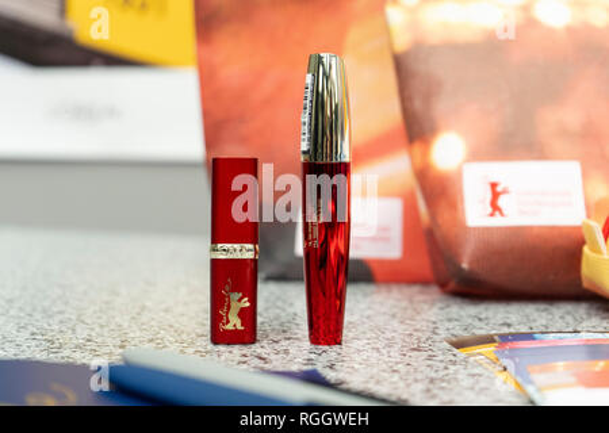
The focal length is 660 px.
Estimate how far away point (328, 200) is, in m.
0.380
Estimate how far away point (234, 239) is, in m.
0.379
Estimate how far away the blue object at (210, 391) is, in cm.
27.3
